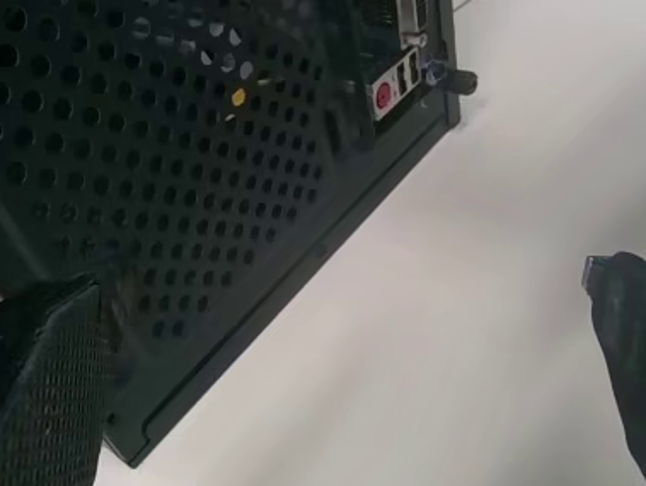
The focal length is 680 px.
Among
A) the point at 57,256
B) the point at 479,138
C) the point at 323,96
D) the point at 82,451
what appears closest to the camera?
the point at 82,451

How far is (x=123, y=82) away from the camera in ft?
0.500

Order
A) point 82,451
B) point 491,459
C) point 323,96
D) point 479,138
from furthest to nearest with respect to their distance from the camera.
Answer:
point 479,138 > point 323,96 > point 491,459 > point 82,451

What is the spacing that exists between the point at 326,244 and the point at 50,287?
0.163 meters

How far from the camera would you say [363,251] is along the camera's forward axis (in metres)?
0.247

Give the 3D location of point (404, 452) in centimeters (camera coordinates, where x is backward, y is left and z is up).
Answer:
(-18.5, -2.2, -5.7)

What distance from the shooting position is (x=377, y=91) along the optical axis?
0.786 ft

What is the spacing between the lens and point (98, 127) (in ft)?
0.490

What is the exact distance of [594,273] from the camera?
3.84 inches

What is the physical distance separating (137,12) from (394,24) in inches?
4.42

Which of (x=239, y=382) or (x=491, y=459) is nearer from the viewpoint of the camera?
(x=491, y=459)

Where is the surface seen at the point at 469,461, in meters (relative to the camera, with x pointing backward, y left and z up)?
(-0.179, -0.038, -0.057)

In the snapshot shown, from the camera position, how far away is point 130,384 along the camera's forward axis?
0.183 meters

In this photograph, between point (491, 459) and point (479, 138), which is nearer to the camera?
point (491, 459)

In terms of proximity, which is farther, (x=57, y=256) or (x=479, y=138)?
(x=479, y=138)

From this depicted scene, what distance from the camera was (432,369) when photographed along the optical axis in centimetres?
20.5

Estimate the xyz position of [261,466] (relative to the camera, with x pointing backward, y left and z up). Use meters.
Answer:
(-0.191, 0.017, -0.063)

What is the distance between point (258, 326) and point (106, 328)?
130mm

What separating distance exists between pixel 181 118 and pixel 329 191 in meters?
0.078

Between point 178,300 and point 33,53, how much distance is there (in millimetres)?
80

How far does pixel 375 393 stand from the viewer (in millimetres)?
203

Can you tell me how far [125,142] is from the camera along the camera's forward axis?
0.156 metres

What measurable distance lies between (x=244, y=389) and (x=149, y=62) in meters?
0.107
